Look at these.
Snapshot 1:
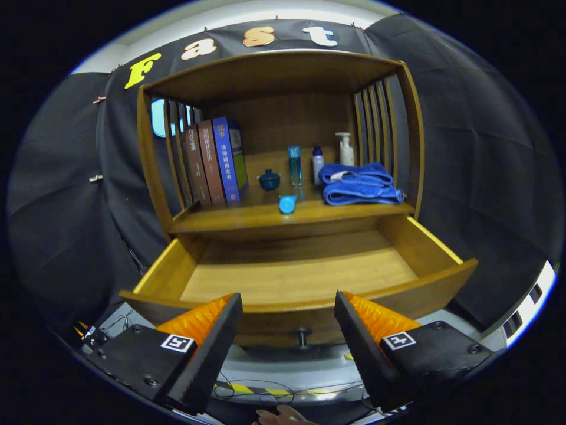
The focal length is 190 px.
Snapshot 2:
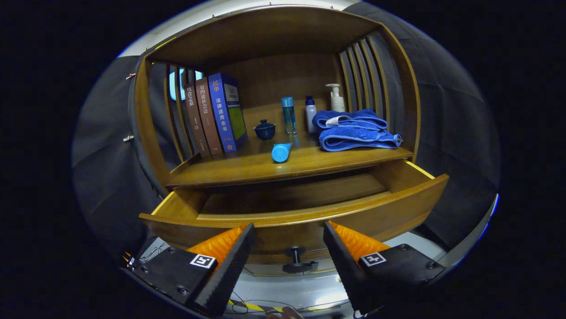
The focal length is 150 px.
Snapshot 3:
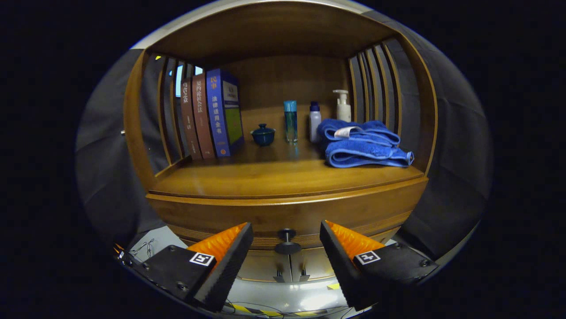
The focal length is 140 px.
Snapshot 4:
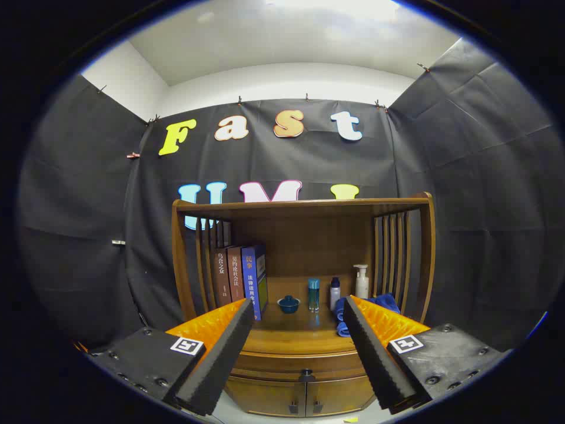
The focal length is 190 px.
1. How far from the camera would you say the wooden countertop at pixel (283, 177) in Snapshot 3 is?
22.1 cm
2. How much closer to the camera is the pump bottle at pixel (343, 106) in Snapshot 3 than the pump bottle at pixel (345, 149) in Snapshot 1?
15.5 cm
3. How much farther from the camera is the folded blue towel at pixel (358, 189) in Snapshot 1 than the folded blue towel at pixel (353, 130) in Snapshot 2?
10.8 cm
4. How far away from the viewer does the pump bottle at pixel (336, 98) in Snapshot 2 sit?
41.7 cm
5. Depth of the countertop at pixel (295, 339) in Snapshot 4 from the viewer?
37.7 cm
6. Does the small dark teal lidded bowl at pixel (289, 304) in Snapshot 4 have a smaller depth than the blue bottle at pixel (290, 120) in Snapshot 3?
no
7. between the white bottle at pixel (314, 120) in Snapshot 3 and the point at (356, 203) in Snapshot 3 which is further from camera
the white bottle at pixel (314, 120) in Snapshot 3
